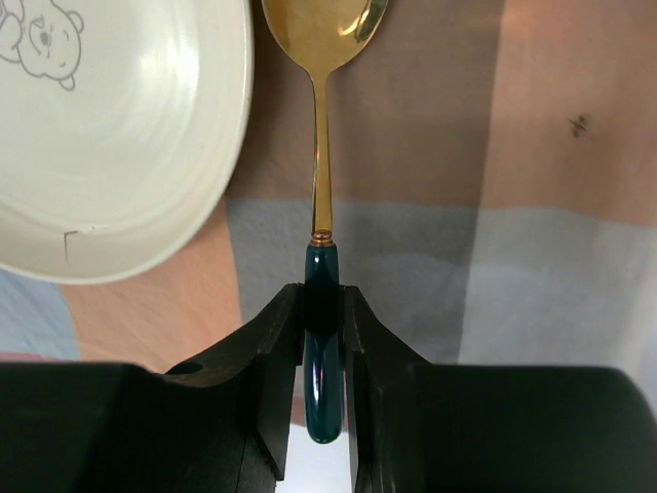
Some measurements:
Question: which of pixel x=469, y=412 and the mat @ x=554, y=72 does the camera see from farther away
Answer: The mat @ x=554, y=72.

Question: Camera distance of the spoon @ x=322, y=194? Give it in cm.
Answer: 13.5 centimeters.

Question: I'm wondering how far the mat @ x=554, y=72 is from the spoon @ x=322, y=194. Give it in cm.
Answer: 8.1 centimeters.

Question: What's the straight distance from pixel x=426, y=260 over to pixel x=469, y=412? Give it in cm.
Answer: 13.1 centimeters.

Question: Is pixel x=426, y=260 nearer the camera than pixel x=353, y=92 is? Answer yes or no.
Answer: No.

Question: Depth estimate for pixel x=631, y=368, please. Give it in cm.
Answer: 15.5 centimeters.

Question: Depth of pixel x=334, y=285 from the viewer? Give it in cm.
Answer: 14.0 centimeters.

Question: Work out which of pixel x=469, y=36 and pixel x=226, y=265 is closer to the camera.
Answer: Pixel x=469, y=36.

